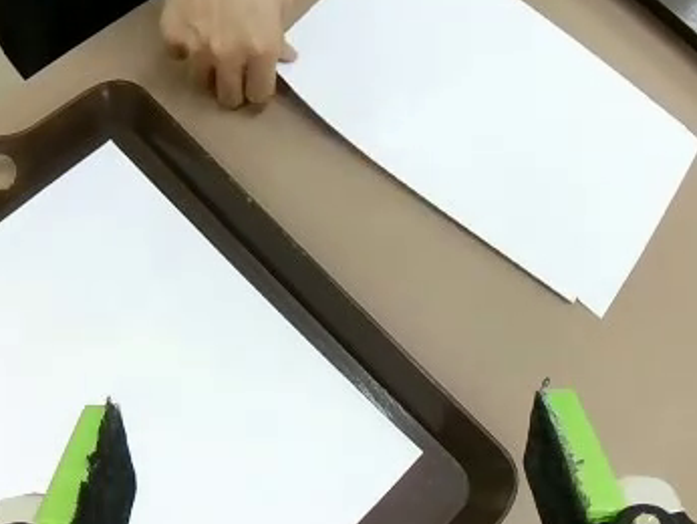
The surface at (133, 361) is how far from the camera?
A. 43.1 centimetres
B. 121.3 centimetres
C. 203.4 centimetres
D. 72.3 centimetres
A
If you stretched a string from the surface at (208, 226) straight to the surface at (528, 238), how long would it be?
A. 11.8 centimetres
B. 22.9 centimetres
B
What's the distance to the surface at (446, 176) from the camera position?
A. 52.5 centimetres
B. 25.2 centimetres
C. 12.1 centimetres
A
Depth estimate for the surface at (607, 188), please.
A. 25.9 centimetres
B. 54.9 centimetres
B
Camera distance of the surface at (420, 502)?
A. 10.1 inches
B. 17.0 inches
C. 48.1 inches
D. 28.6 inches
B
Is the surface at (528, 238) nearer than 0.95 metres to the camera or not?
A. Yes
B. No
A
